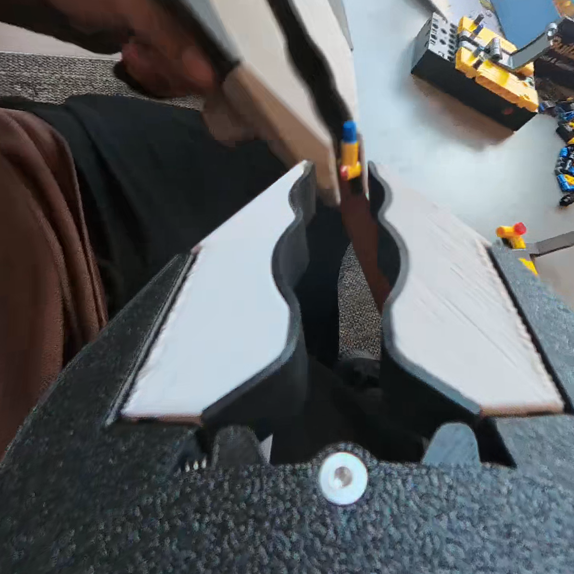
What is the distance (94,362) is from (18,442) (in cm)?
1.4

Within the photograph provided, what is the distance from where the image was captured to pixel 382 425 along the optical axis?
0.864ft

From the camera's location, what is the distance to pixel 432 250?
92mm

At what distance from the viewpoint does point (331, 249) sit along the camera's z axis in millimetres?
273

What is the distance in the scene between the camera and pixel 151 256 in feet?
0.92

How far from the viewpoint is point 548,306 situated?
3.04 inches

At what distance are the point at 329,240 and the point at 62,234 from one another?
147 millimetres

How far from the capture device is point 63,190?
0.853 feet

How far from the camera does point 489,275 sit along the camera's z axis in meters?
0.09

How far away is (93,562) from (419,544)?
35mm

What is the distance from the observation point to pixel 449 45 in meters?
0.28

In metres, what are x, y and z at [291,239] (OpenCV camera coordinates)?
(0.002, -0.012, 0.101)

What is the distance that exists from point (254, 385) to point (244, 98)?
0.375ft

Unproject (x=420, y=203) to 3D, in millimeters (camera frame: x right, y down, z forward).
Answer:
(36, -23, 106)

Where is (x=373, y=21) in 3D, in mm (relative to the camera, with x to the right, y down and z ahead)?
(69, -215, 302)

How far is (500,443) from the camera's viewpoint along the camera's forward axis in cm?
6.1

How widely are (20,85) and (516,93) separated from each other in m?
1.04
